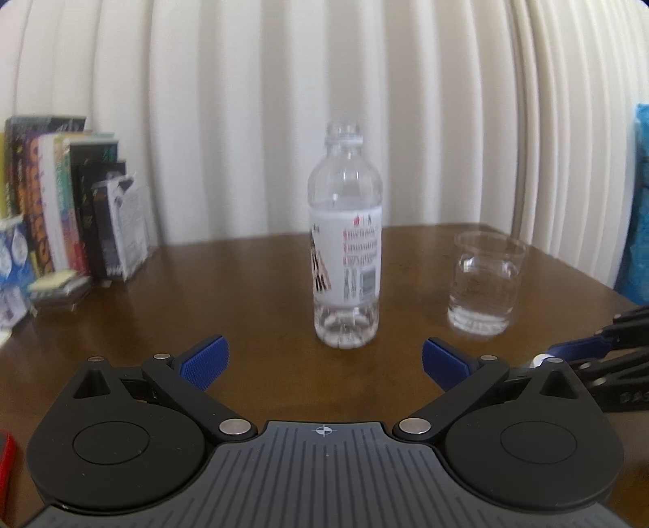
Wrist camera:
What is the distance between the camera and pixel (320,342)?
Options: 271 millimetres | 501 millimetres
271 millimetres

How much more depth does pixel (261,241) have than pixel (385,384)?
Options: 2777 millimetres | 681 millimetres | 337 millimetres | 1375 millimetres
337 millimetres

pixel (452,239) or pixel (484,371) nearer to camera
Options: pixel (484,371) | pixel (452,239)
pixel (484,371)

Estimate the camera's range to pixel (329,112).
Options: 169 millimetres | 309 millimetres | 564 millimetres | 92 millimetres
564 millimetres

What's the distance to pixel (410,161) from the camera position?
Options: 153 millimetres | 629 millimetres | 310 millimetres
629 millimetres

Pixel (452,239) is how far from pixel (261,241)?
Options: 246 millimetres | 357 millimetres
357 millimetres

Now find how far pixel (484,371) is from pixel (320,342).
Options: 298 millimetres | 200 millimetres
200 millimetres

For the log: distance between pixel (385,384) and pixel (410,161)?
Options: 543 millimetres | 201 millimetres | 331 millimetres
543 millimetres

